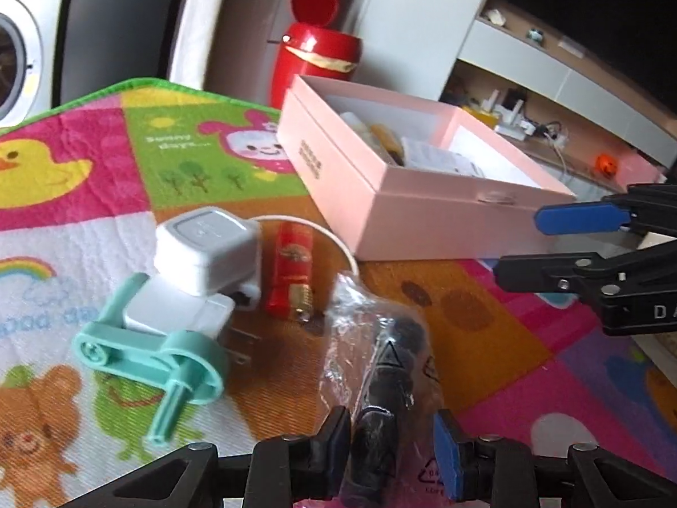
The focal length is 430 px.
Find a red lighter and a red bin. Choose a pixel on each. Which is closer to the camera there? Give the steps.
Red lighter: at (292, 270), depth ~ 22.9 cm
Red bin: at (311, 48), depth ~ 104.4 cm
Depths: 22.9 < 104.4
Closer: red lighter
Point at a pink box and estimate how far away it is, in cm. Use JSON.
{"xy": [390, 213], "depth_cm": 25.4}
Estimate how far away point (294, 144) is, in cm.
33.8
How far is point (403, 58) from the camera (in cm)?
150.2
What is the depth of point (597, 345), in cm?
30.3
